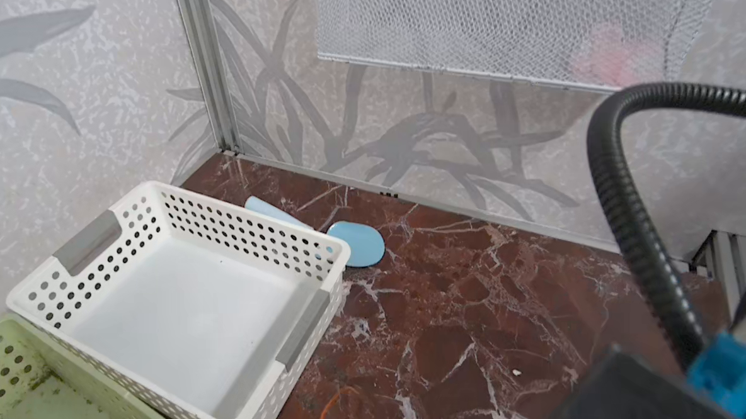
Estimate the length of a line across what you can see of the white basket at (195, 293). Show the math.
Physical size ≈ 22.1 cm
Edge pixels: (125, 386), (230, 205)
Apparent size = sqrt((230 - 125)^2 + (386 - 205)^2) = 209 px
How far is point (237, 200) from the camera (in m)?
0.639
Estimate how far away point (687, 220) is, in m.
0.518
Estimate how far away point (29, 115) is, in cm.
50.0
